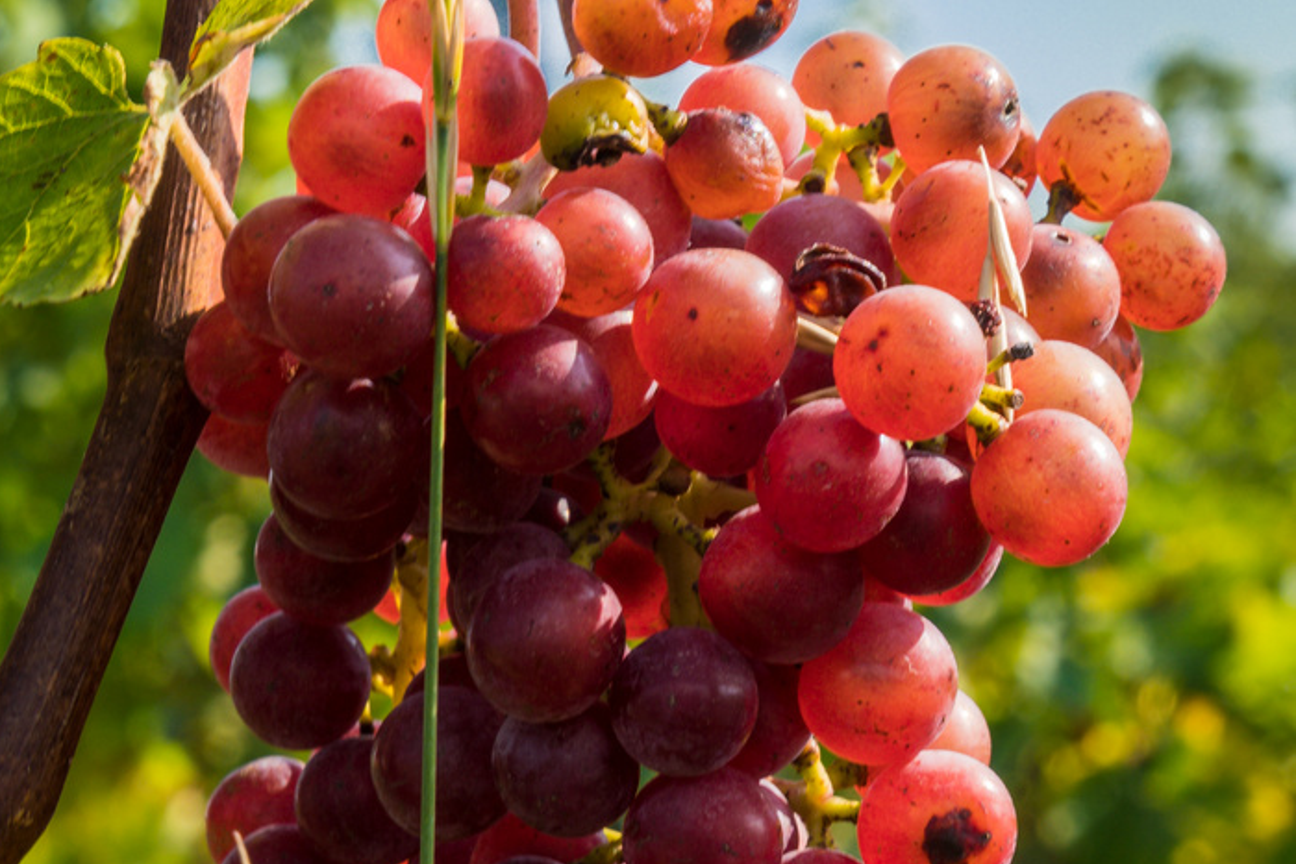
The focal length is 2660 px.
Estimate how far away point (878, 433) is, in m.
0.278
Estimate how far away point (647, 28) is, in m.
0.286
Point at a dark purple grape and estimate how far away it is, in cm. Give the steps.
Position in the image: (776, 592)
Endpoints: (702, 557), (850, 624)
Size in pixels = √((850 − 702)² + (624 − 557)²) = 162 px
Real size ≈ 1.7 cm
Depth = focal length × real size / size in pixels = 2660 × 1.7 / 162 = 27.9 cm
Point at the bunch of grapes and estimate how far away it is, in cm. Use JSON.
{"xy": [654, 670], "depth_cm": 28.7}
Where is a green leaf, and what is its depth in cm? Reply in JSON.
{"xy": [30, 191], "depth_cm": 30.8}
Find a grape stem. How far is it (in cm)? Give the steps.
Position in the image: (202, 174)
Endpoints: (173, 111), (230, 234)
Size in pixels = √((230 − 173)² + (234 − 111)²) = 136 px
Real size ≈ 1.5 cm
Depth = focal length × real size / size in pixels = 2660 × 1.5 / 136 = 29.3 cm
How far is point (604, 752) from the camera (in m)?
0.296
